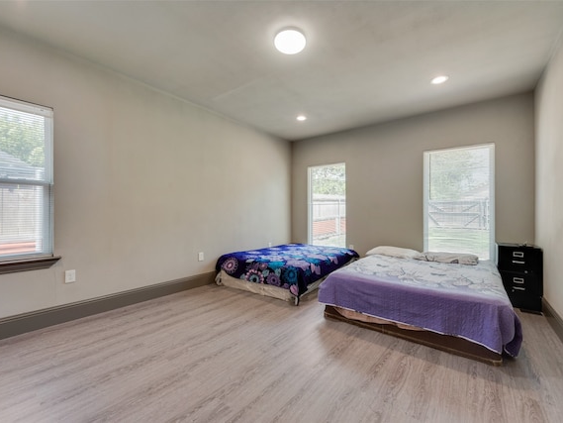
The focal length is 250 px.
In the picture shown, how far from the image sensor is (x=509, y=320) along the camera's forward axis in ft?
6.00

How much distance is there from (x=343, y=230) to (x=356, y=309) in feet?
8.63

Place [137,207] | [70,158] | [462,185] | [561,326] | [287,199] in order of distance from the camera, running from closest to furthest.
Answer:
[561,326] < [70,158] < [137,207] < [462,185] < [287,199]

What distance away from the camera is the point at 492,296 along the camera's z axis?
78.5 inches

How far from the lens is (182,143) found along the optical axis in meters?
3.65

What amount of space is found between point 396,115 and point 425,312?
125 inches

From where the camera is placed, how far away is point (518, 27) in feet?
6.94

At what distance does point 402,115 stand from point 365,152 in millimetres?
837

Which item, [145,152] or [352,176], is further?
[352,176]

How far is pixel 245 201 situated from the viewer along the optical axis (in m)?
4.63

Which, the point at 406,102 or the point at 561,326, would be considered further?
the point at 406,102

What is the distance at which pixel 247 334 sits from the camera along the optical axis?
94.0 inches

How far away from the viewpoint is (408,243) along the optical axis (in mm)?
4141

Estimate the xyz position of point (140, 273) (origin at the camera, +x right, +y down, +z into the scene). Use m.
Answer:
(-1.74, 0.77, 3.17)

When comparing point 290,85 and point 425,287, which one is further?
point 290,85

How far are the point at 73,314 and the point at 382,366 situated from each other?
2970mm

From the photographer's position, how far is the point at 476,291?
212 centimetres

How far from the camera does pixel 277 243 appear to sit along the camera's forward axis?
5308mm

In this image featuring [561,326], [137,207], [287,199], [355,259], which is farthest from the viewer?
[287,199]

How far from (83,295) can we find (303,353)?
92.9 inches

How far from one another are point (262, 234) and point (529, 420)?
4.03 m

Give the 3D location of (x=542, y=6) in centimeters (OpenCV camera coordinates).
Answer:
(199, -156, 189)

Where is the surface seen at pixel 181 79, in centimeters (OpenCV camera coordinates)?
(-120, -159, 310)
